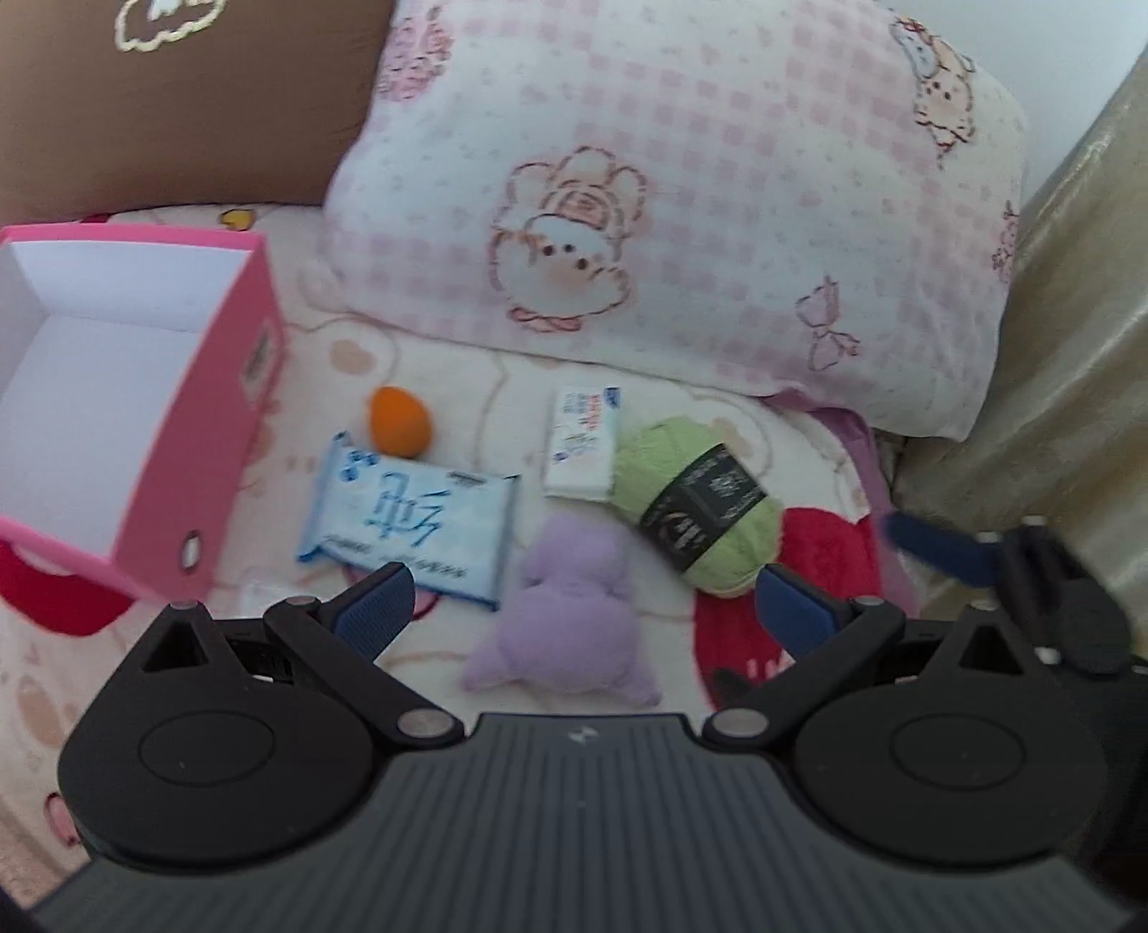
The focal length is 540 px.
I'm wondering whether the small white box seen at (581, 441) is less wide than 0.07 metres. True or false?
True

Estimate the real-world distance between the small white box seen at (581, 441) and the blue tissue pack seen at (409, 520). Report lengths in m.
0.122 metres

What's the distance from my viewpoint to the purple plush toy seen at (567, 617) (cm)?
27.6 centimetres

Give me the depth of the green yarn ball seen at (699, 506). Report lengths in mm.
295 millimetres

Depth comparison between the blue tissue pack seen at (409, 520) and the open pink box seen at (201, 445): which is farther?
The blue tissue pack

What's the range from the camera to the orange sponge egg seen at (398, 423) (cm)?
31.3 centimetres

